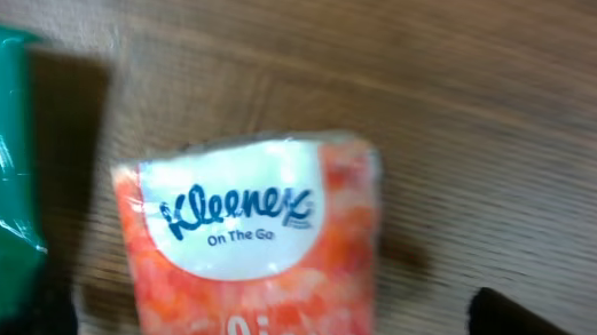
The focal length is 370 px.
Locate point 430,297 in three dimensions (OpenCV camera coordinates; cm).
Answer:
(3.9, 3.9, 11.1)

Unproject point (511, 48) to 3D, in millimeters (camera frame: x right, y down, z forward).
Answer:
(57, -32, 103)

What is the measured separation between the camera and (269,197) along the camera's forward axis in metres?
0.075

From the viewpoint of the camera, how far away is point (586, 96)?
4.20 inches

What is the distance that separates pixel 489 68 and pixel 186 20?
8.1 centimetres

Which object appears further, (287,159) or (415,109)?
(415,109)

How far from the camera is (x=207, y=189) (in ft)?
0.243

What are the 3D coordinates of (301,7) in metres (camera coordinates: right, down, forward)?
(0.001, -0.041, 0.097)

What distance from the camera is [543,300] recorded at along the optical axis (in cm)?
11.4

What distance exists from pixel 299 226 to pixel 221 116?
0.040 meters

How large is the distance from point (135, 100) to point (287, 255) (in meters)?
0.058

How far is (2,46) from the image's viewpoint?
0.238 ft

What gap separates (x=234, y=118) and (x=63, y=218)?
2.16 inches

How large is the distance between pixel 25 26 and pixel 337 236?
0.307 feet

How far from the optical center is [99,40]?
9.4cm

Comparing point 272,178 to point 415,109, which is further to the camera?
point 415,109

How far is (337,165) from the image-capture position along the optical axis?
0.077 m

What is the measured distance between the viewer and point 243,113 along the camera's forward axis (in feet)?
0.325

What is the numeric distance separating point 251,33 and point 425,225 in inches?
2.82

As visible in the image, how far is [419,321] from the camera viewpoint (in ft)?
0.367
